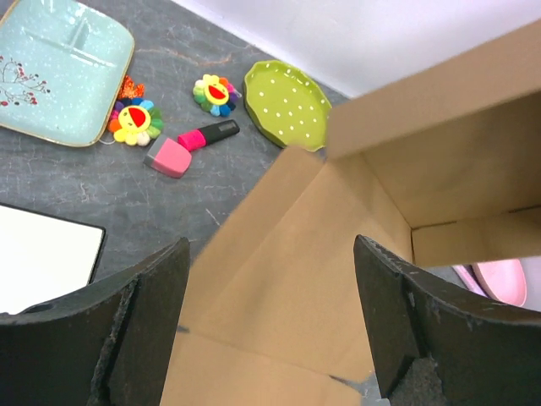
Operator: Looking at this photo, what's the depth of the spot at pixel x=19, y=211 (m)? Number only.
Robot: 0.324
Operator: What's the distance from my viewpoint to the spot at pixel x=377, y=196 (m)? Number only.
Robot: 0.362
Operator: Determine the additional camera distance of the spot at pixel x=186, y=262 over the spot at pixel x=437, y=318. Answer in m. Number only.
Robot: 0.069
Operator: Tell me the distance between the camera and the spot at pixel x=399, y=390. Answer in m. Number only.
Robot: 0.096
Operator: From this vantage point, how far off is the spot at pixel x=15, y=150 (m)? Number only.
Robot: 0.360
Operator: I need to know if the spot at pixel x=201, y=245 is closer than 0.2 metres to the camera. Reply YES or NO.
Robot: NO
